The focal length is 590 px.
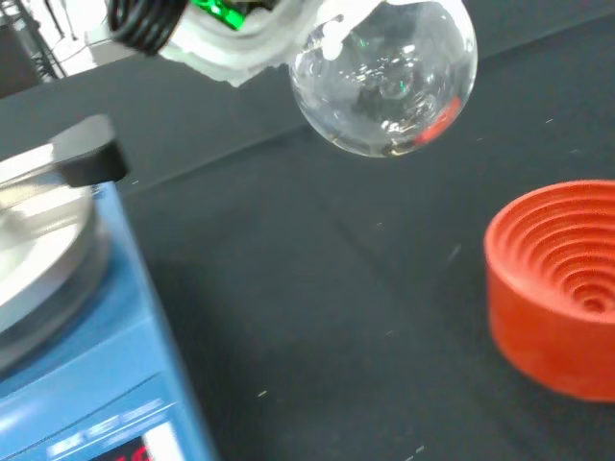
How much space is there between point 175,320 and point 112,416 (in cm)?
12.0

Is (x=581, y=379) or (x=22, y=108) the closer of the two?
(x=581, y=379)

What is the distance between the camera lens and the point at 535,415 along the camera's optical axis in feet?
0.837

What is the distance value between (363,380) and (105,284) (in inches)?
5.24

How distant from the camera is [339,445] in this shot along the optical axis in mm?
261

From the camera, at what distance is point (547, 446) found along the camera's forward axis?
243 mm

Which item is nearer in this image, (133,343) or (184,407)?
(184,407)

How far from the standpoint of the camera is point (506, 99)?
0.475 meters

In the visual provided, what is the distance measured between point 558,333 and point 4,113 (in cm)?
64.1

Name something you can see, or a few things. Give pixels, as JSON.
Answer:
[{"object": "clear round-bottom flask", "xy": [384, 76]}]

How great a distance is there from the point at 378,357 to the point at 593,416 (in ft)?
0.320

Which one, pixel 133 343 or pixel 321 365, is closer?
pixel 133 343

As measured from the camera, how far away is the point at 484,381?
273 mm

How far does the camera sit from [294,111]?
20.95 inches

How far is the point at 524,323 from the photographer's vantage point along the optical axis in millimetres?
252

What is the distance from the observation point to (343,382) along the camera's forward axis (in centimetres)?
28.7

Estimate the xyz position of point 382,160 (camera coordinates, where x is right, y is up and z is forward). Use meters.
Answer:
(0.054, 0.053, 0.438)

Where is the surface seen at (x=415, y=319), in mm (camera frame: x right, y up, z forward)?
(56, -47, 310)
